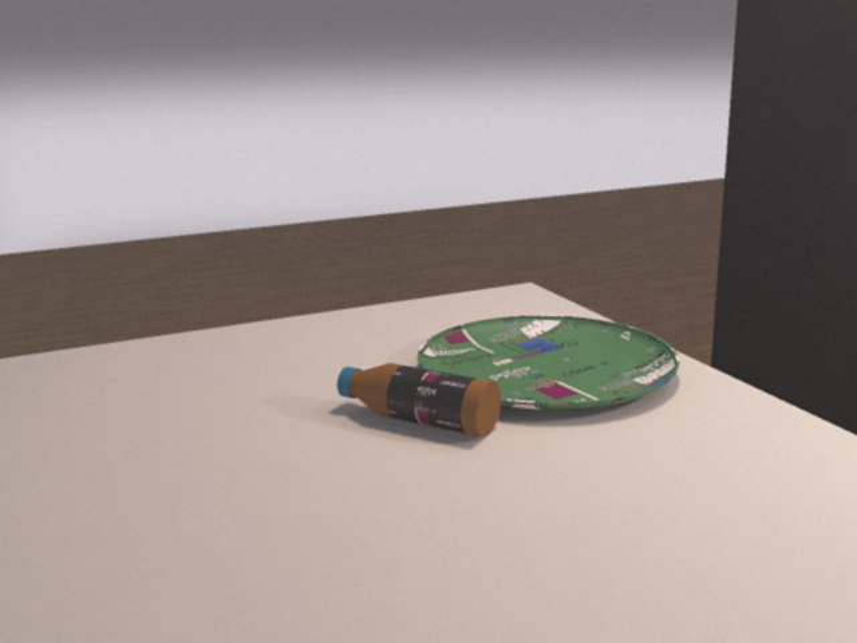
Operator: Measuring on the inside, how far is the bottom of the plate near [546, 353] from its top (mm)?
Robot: 17 mm
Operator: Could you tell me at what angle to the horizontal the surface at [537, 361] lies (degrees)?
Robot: 0°
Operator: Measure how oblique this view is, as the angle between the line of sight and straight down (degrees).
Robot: 72°
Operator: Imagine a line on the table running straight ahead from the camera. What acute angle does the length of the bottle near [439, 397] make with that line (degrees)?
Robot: 60°
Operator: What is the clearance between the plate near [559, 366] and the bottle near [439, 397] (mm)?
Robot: 10 mm
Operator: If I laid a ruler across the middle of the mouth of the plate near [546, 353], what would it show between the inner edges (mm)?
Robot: 268 mm
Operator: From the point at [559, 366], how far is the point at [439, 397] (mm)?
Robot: 213 mm
